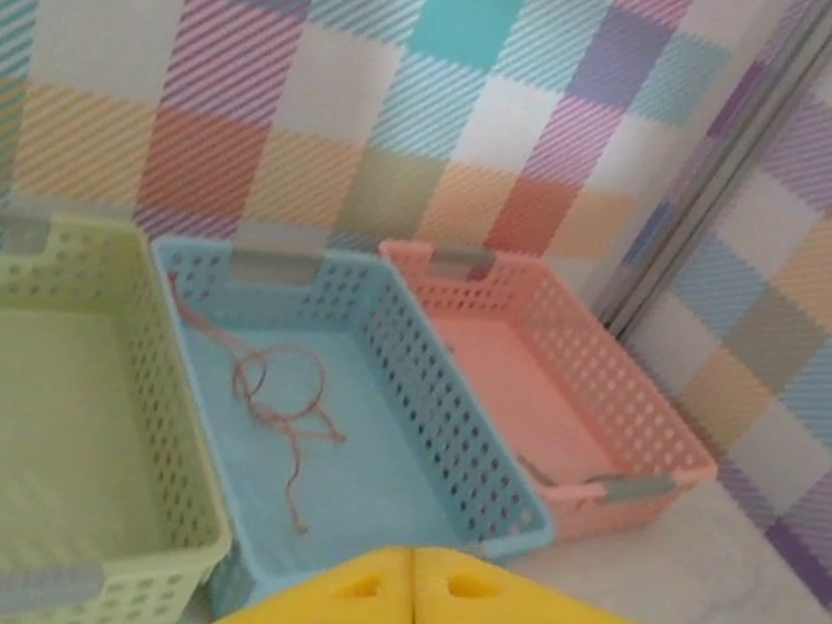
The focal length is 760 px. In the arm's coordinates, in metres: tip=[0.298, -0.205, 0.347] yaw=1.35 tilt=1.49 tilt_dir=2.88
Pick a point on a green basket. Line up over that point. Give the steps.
Green basket: at (93, 580)
Going straight down, the gripper lands: below the picture
Gap right in the picture ≈ -0.049 m
Gap up in the picture ≈ 0.161 m
Picture right, in the arm's axes = (cos(yaw), sin(yaw)) = (cos(1.35), sin(1.35)) = (0.219, 0.976)
Picture up, in the arm's axes = (-sin(yaw), cos(yaw)) = (-0.976, 0.219)
Move = gap right · picture right + gap up · picture up = -0.049 · (0.219, 0.976) + 0.161 · (-0.976, 0.219) = (-0.168, -0.013) m
Target = tip + move = (0.298, -0.205) + (-0.168, -0.013) = (0.130, -0.218) m
Distance to move = √((-0.168)² + (-0.013)²) = 0.169 m
Lined up to begin with (within 0.02 m)? 0.169 ≥ 0.02, so no
